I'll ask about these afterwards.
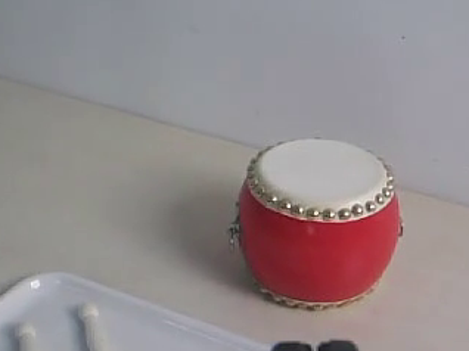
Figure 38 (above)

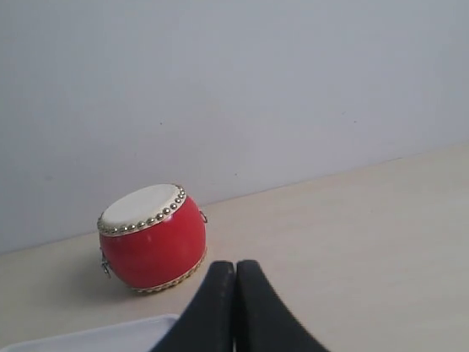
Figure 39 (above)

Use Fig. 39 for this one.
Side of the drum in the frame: left.
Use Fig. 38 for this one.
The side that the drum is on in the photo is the right.
